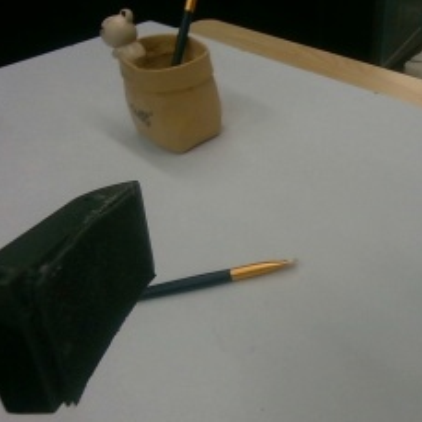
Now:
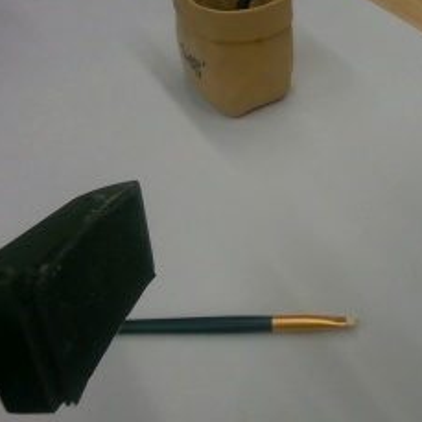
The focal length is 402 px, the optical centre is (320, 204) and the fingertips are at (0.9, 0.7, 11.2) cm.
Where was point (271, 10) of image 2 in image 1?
[196, 64]
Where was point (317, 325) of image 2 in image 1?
[266, 268]
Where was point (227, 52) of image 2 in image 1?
[168, 100]
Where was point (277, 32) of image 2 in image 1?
[203, 80]
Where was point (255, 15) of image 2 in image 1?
[184, 70]
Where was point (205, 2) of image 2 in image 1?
[146, 67]
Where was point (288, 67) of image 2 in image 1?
[217, 108]
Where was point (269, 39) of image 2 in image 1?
[198, 87]
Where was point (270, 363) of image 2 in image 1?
[233, 301]
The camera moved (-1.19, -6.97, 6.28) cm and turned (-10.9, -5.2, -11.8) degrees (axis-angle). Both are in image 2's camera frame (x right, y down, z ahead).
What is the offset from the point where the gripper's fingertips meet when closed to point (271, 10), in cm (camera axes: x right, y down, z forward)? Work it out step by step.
Same point in image 1: (196, 64)
Lens distortion: small
With the camera's turn undone = (196, 64) rotated by (10.9, 5.2, 11.8) degrees = (266, -46)
Parallax in y = -46 - 10 = -56 px
Pixels from centre = -46 - 204 = -250 px
Depth = (focal length × move down - pixels from centre × move ahead) / parallax = (402 × (-6.97) - (-250) × 6.28) / (-56) = (-2801.94 - (-1570)) / (-56) = -1231.94 / (-56) = 22.0 cm
Right of the camera = (x - centre x) × depth / focal length = (271 - 320) × 22.0 / 402 = -2.7 cm
Down from the camera = (y - centre y) × depth / focal length = (10 - 204) × 22.0 / 402 = -10.6 cm
Offset = (right, down, depth) - fingertips = (-2.7, -10.6, 22.0) - (0.9, 0.7, 11.2) = (-3.6, -11.3, 10.8) cm
If I closed now, would that point be between the fingertips? no
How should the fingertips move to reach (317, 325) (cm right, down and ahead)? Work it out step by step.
Same point in image 1: (266, 268)
Lens distortion: small
With the camera's turn undone = (266, 268) rotated by (10.9, 5.2, 11.8) degrees = (299, 183)
Parallax in y = 183 - 325 = -142 px
Pixels from centre = 183 - 204 = -21 px
Depth = (focal length × move down - pixels from centre × move ahead) / parallax = (402 × (-6.97) - (-21) × 6.28) / (-142) = (-2801.94 - (-131.88)) / (-142) = -2670.06 / (-142) = 18.8 cm
Right of the camera = (x - centre x) × depth / focal length = (317 - 320) × 18.8 / 402 = -0.1 cm
Down from the camera = (y - centre y) × depth / focal length = (325 - 204) × 18.8 / 402 = 5.7 cm
Offset = (right, down, depth) - fingertips = (-0.1, 5.7, 18.8) - (0.9, 0.7, 11.2) = (-1.0, 5.0, 7.6) cm
If I closed now, would that point be between the fingertips? no
